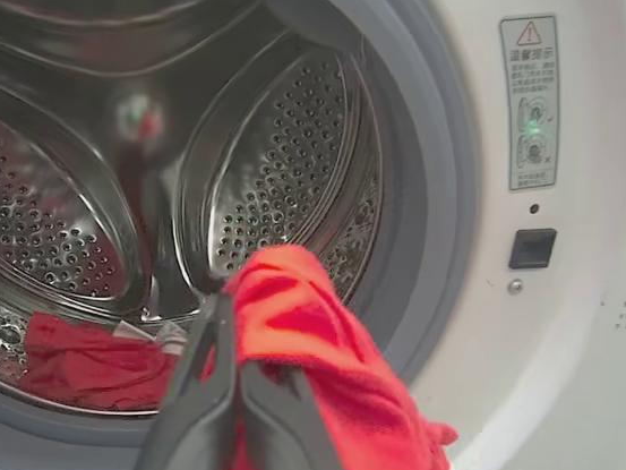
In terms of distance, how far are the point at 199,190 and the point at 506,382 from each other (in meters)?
0.362

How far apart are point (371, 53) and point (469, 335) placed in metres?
0.156

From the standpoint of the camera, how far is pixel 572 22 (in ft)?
0.808

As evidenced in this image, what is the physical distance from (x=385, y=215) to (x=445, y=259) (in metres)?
0.038

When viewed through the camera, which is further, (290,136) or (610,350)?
(290,136)

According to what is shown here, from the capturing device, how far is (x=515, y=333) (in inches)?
12.13

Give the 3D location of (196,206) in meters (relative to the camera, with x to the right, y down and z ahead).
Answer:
(-0.124, -0.028, 0.572)

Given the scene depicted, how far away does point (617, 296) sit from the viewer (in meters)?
0.294

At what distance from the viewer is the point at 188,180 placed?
1.859 feet

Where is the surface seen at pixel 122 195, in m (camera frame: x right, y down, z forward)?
(-0.197, -0.040, 0.549)

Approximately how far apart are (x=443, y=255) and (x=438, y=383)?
0.080 meters

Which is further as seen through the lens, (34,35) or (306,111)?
(306,111)

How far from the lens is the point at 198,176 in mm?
569

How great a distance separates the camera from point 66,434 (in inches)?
12.04

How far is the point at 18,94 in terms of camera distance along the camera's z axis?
49.4 cm

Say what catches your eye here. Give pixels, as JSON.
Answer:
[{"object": "drum", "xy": [15, 189]}]

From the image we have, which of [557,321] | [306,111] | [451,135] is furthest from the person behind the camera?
[306,111]

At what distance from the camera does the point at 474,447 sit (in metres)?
0.329
